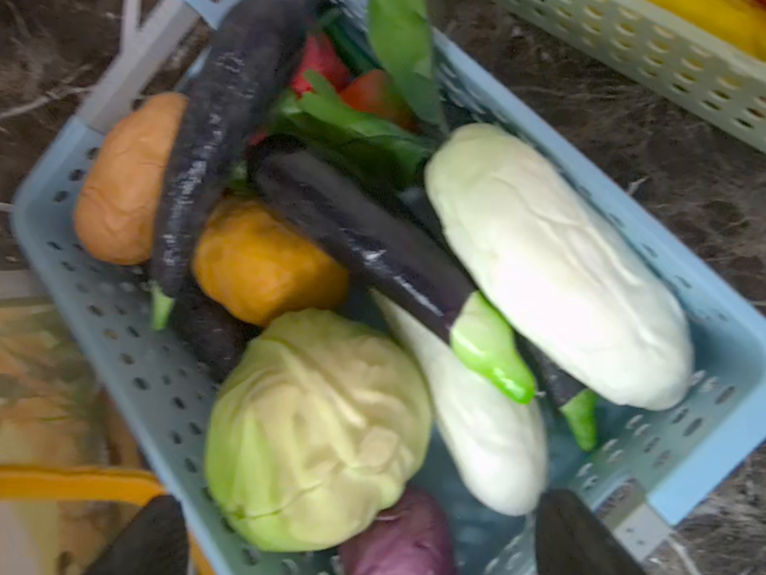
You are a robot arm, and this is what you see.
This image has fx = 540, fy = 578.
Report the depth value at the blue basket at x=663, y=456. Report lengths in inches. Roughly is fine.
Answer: approximately 7in
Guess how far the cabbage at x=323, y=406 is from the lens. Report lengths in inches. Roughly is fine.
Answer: approximately 8in
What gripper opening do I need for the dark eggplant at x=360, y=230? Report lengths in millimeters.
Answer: approximately 30mm
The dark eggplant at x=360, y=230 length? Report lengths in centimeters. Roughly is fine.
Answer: approximately 15cm
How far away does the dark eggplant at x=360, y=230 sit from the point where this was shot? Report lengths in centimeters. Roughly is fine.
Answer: approximately 22cm
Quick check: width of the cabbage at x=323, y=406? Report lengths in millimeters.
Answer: approximately 82mm
